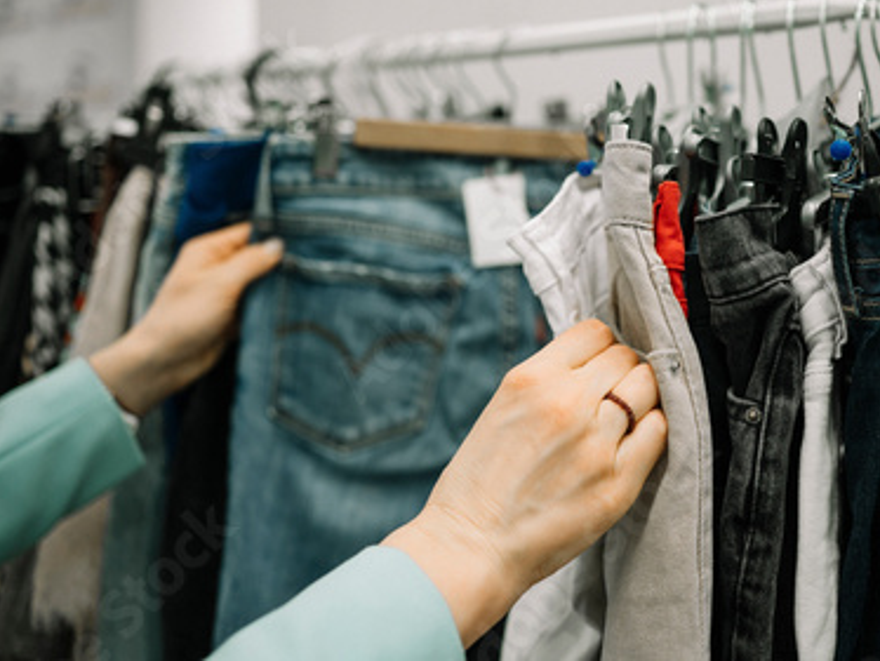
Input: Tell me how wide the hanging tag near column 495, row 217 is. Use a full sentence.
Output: From the image, the width of the hanging tag near column 495, row 217 is estimated at 5.5 cm.
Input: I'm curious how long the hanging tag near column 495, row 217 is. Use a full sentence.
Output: Physically, the hanging tag near column 495, row 217 is about 8.1 cm in length.
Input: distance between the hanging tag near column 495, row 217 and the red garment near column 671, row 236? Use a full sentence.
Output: The hanging tag near column 495, row 217 and the red garment near column 671, row 236 sit about 28.5 cm from each other.
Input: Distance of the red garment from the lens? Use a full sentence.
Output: The distance between the lens and the red garment is 60.0 cm.
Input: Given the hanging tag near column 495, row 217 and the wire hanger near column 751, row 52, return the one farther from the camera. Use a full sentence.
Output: Of the hanging tag near column 495, row 217 and the wire hanger near column 751, row 52, the more remote from the camera is the hanging tag.
